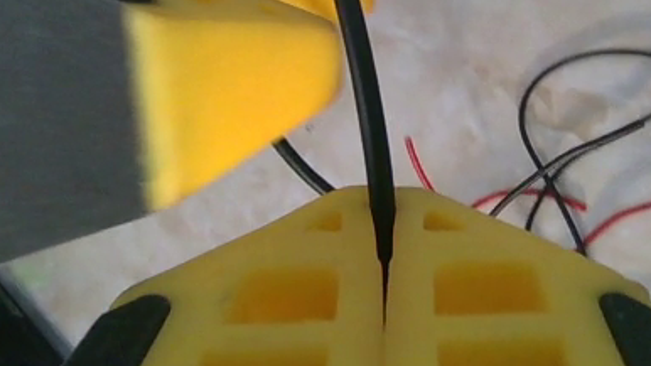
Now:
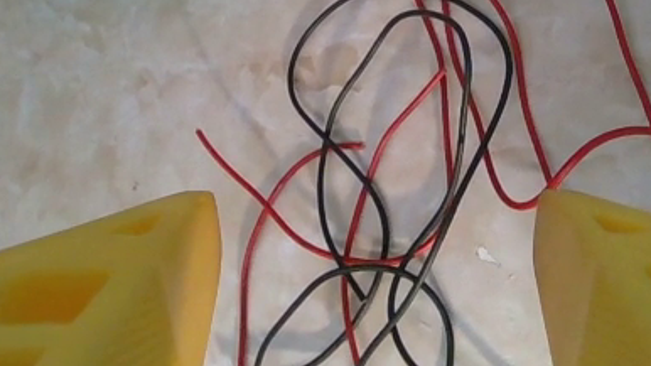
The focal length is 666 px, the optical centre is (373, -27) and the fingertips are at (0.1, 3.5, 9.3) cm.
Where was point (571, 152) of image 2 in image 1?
out of view
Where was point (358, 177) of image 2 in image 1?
[573, 237]
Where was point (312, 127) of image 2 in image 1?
[536, 164]
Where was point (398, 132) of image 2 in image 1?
[634, 217]
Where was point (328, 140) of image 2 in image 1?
[551, 186]
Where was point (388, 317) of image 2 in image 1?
out of view
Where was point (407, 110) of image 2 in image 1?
out of view
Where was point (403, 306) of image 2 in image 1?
out of view
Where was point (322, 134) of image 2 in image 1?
[547, 177]
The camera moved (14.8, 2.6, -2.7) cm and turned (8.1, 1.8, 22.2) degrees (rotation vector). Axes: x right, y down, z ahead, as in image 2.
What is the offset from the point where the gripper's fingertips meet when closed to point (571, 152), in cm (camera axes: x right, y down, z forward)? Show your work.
Same point in image 1: out of view, so can't triangulate
Depth by eye ≈ 29.5 cm
Right of the camera = (x - centre x) * depth / focal length = (571 - 373) * 29.5 / 666 = 8.8 cm
Down from the camera = (y - centre y) * depth / focal length = (152 - (-27)) * 29.5 / 666 = 7.9 cm
From the fingertips = (right, down, depth) - fingertips = (8.8, 7.9, 29.5) - (0.1, 3.5, 9.3) = (8.7, 4.4, 20.2) cm
Between the fingers? no
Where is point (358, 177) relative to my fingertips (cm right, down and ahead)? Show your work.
Same point in image 1: (573, 237)
Lens distortion: small
Without the rotation = (573, 237) rotated by (-8.1, -1.8, -22.2) degrees = (669, 248)
Shift in x = 669 - 358 = 311 px
Pixels from centre = 669 - 373 = 296 px
Depth = (focal length * move right - pixels from centre * move ahead) / shift = (666 * 14.8 - 296 * (-2.7)) / 311 = (9856.8 - (-799.2)) / 311 = 10656 / 311 = 34.3 cm
Right of the camera = (x - centre x) * depth / focal length = (358 - 373) * 34.3 / 666 = -0.8 cm
Down from the camera = (y - centre y) * depth / focal length = (177 - (-27)) * 34.3 / 666 = 10.5 cm
From the fingertips = (right, down, depth) - fingertips = (-0.8, 10.5, 34.3) - (0.1, 3.5, 9.3) = (-0.9, 7.0, 25.0) cm
Between the fingers? no
